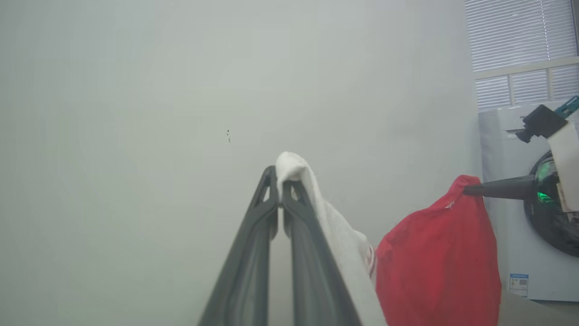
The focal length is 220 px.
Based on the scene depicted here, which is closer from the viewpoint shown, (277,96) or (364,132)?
(277,96)

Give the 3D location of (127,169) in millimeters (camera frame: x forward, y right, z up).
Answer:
(527, -388, -32)

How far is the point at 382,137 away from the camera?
2.643 feet

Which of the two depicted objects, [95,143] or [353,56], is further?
[353,56]

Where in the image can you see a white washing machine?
[511,253]

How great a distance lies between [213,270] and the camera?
1.879ft

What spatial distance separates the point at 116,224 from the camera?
0.51 meters

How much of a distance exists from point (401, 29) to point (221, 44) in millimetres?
654

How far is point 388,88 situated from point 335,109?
0.825 ft

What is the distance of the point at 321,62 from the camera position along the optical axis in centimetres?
73.7

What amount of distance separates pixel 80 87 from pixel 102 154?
167 millimetres

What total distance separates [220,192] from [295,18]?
0.59m

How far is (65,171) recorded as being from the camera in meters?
0.48

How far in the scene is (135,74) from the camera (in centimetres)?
54.7

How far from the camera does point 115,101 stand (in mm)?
528

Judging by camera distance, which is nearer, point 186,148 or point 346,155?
point 186,148

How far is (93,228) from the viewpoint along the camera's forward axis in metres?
0.49

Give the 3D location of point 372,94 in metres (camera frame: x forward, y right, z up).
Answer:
(0.800, 0.301, 0.222)
